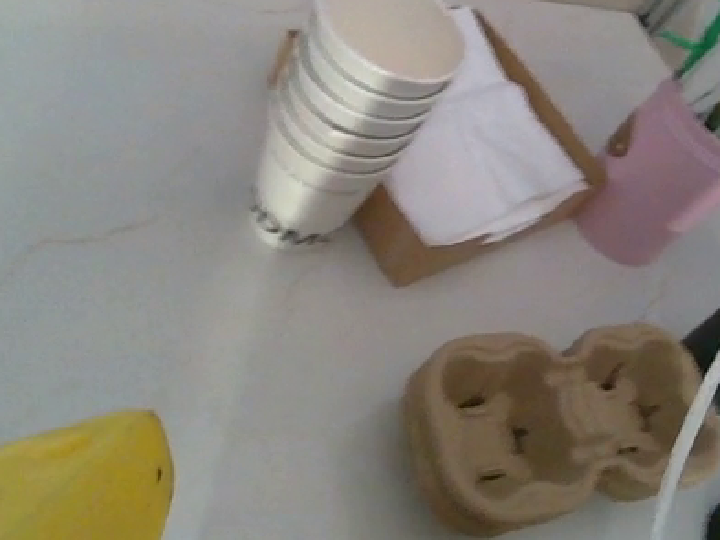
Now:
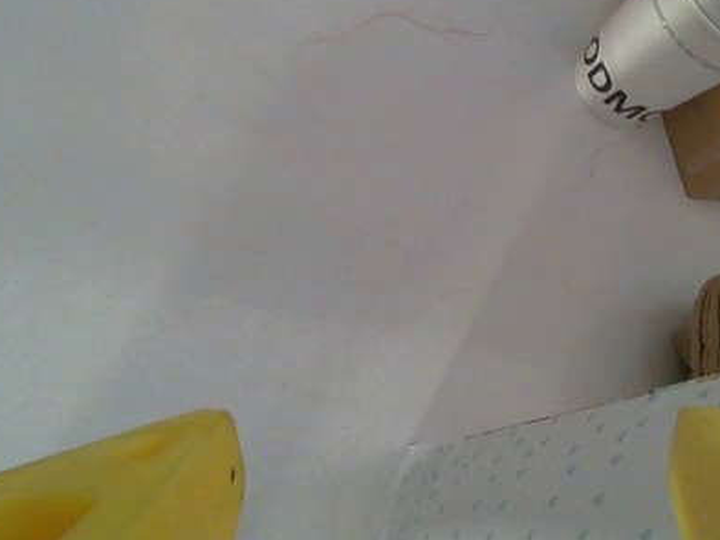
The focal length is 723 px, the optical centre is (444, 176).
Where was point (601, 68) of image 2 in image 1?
[266, 214]
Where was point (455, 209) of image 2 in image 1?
[156, 411]
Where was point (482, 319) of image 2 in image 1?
[209, 506]
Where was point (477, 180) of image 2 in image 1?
[173, 371]
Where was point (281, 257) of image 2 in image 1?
out of view
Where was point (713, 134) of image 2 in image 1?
[389, 232]
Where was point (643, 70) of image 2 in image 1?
[297, 210]
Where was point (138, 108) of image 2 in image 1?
out of view
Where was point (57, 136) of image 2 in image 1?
out of view
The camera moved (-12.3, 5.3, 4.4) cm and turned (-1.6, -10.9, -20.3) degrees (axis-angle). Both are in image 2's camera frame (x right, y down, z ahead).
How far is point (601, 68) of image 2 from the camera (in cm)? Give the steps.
Match in image 1: (266, 214)
Lens distortion: small
Corrected for the turn = (266, 214) rotated by (1.6, 10.9, 20.3) degrees = (406, 155)
Parallax in x = 406 - 601 = -195 px
Pixels from centre = 406 - 444 = -38 px
Depth = (focal length * move right - pixels from centre * move ahead) / parallax = (723 * (-12.3) - (-38) * 4.4) / (-195) = (-8892.9 - (-167.2)) / (-195) = -8725.7 / (-195) = 44.7 cm
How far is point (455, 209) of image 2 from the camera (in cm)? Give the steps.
Match in image 1: (156, 411)
Lens distortion: small
Corrected for the turn = (156, 411) rotated by (1.6, 10.9, 20.3) degrees = (250, 292)
Parallax in x = 250 - 455 = -205 px
Pixels from centre = 250 - 444 = -194 px
Depth = (focal length * move right - pixels from centre * move ahead) / parallax = (723 * (-12.3) - (-194) * 4.4) / (-205) = (-8892.9 - (-853.6)) / (-205) = -8039.3 / (-205) = 39.2 cm
